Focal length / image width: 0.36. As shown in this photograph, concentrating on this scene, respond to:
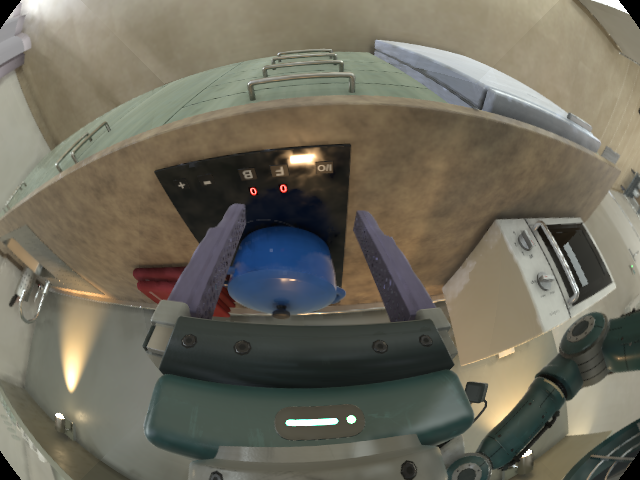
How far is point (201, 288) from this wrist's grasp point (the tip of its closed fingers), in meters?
0.097

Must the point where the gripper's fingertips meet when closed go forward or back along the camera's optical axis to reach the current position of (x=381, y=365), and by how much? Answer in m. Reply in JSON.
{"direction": "back", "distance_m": 0.114}

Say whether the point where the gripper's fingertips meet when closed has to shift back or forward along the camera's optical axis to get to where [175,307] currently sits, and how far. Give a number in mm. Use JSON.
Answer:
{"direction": "back", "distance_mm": 99}

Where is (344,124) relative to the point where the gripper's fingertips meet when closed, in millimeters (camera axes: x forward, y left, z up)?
(85, -43, 122)

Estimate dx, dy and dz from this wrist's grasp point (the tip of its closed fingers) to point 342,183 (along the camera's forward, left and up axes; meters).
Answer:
(0.154, -0.046, 0.064)

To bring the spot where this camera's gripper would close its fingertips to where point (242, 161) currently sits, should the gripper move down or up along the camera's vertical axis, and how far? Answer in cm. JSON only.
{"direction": "up", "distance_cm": 8.7}

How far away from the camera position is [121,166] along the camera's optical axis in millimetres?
258

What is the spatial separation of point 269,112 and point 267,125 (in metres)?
0.018

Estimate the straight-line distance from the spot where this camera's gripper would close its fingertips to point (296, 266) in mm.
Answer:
178

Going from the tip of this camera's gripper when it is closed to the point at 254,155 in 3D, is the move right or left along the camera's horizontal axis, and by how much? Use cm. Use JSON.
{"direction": "left", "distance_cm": 7.0}

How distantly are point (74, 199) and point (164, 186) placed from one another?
279 millimetres

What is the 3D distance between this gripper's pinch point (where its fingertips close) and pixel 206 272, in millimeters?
89

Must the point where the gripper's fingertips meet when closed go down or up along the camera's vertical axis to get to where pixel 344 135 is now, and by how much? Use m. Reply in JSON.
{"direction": "up", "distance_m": 0.112}

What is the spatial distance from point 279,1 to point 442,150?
992 millimetres

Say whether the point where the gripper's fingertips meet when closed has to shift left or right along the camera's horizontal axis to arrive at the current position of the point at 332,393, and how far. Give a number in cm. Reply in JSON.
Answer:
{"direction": "right", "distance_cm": 1.7}

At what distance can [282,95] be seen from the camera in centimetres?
31.7

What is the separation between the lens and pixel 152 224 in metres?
0.371

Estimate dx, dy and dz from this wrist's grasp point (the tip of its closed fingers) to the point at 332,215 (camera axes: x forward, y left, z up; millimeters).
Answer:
(206, -34, 23)

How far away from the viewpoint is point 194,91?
44.0cm

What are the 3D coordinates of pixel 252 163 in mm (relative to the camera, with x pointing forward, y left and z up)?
(285, 89, 101)
